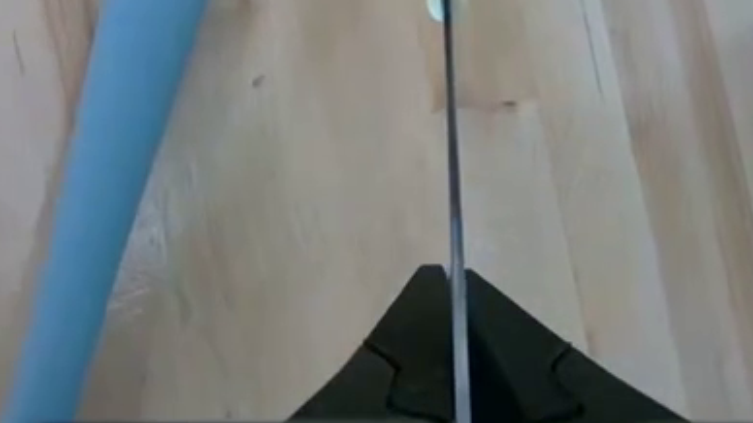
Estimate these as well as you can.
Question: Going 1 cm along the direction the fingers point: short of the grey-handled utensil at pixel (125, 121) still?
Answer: yes

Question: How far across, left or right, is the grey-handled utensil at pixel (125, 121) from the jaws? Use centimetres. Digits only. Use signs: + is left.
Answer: +6.3

